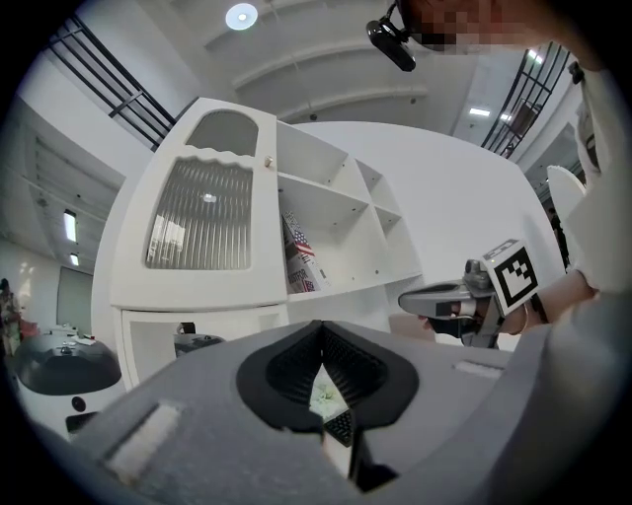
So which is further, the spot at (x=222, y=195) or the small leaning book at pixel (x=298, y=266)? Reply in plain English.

Between the spot at (x=222, y=195) and the small leaning book at pixel (x=298, y=266), the more distant from the lens is the small leaning book at pixel (x=298, y=266).

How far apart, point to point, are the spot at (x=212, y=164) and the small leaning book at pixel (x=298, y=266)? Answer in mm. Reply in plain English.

The distance of the spot at (x=212, y=164) from the small leaning book at pixel (x=298, y=266) is about 349 millimeters.

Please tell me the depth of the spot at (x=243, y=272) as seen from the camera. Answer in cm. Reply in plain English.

The distance between the lens and the spot at (x=243, y=272) is 23.5 centimeters.

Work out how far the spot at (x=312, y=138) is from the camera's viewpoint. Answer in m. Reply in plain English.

From where the picture was taken, the spot at (x=312, y=138) is about 0.566 meters away.

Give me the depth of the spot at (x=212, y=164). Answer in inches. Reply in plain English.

In camera coordinates, the spot at (x=212, y=164) has a depth of 10.5 inches.

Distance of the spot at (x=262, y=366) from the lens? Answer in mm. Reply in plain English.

The spot at (x=262, y=366) appears at a camera distance of 53 millimeters.

